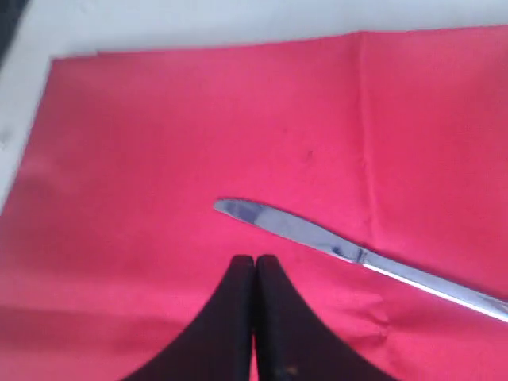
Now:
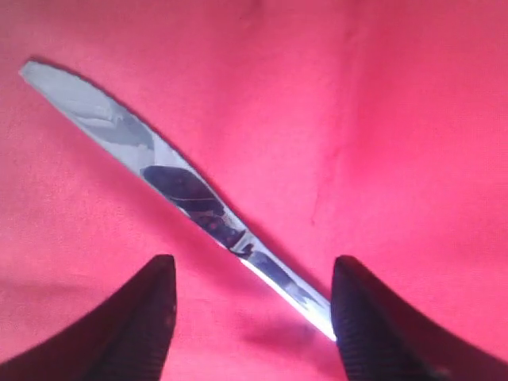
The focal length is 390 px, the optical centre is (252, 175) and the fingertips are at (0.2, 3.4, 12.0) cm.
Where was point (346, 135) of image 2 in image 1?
[374, 206]
